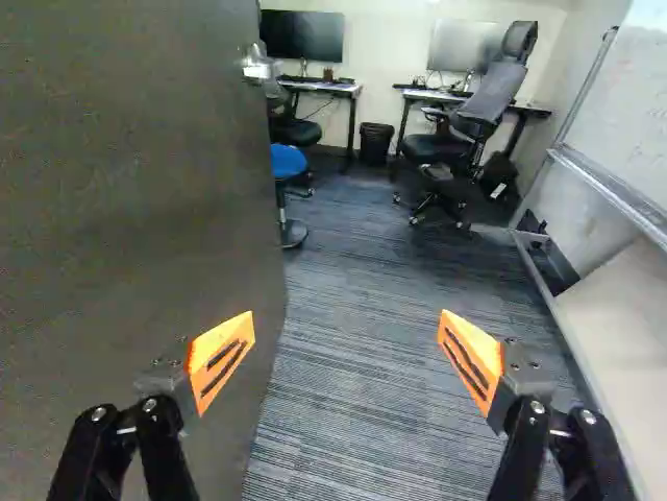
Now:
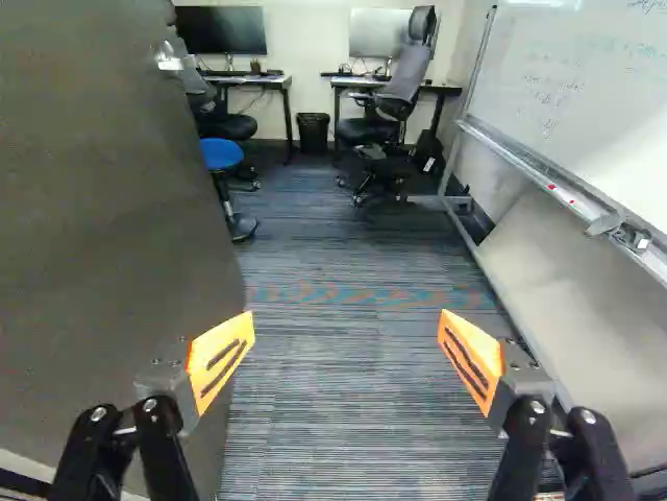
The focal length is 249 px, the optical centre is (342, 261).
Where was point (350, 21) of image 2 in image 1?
[434, 32]
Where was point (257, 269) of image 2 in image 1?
[301, 283]
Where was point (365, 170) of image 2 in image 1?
[426, 190]
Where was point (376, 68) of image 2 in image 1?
[454, 82]
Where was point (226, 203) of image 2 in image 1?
[282, 209]
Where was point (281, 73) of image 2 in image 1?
[353, 82]
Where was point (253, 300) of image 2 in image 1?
[293, 316]
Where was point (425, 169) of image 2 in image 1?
[493, 195]
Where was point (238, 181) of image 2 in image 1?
[293, 185]
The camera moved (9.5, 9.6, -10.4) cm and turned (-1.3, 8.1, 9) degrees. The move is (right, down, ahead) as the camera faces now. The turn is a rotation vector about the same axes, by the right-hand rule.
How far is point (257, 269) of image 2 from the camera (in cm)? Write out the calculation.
Match in image 1: (301, 283)
Lens distortion: small
With the camera's turn undone = (301, 283) rotated by (1.3, -8.1, -9) degrees = (268, 287)
Shift in y = 287 - 269 = 18 px
Pixels from centre = 287 - 261 = 26 px
Depth = (focal length * move down - pixels from centre * move ahead) / shift = (249 * 9.6 - 26 * (-10.4)) / 18 = (2390.4 - (-270.4)) / 18 = 2660.8 / 18 = 147.8 cm
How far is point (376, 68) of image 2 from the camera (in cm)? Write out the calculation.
Match in image 1: (454, 82)
Lens distortion: small
With the camera's turn undone = (454, 82) rotated by (1.3, -8.1, -9) degrees = (387, 69)
Shift in x = 387 - 376 = 11 px
Pixels from centre = 387 - 342 = 45 px
Depth = (focal length * move right - pixels from centre * move ahead) / shift = (249 * 9.5 - 45 * (-10.4)) / 11 = (2365.5 - (-468)) / 11 = 2833.5 / 11 = 257.6 cm
